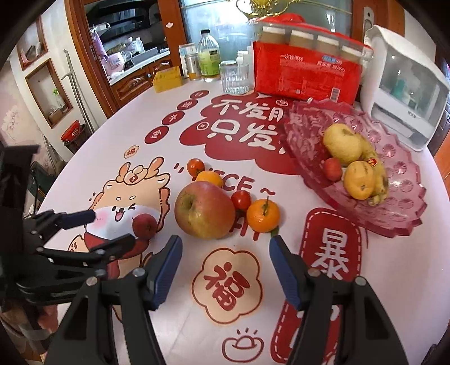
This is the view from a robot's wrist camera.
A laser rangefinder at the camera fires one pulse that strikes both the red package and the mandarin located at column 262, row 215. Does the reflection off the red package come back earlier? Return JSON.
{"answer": "no"}

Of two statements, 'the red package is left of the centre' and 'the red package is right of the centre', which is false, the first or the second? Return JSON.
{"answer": "the first"}

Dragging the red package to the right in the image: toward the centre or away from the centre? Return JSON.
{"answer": "away from the centre"}

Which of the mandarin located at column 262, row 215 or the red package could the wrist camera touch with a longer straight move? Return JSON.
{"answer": "the red package"}

